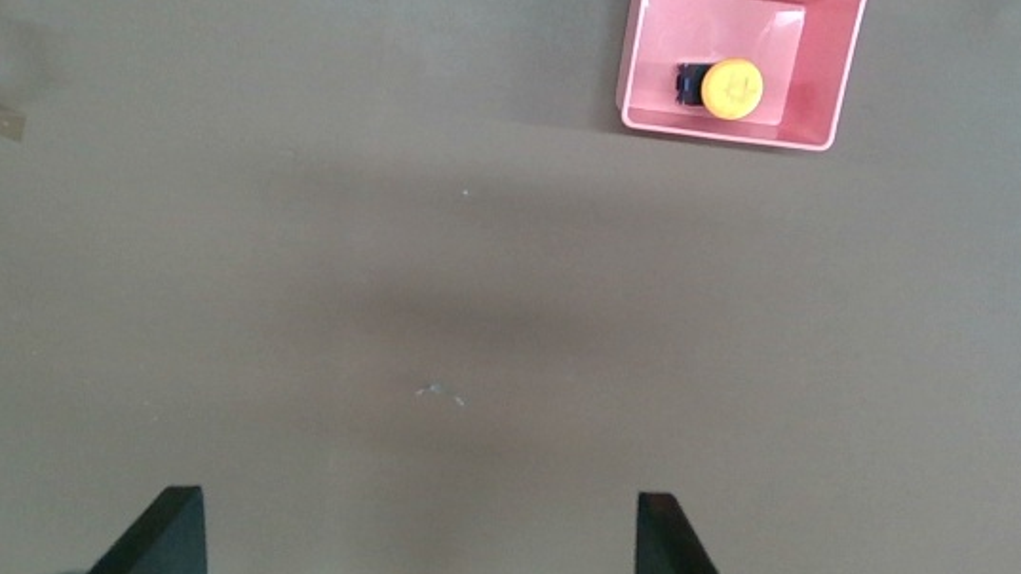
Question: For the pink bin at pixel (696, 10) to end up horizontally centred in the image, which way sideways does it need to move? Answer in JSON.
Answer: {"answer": "left"}

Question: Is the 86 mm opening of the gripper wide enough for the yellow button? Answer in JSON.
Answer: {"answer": true}

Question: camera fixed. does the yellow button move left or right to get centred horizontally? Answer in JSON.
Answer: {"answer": "left"}

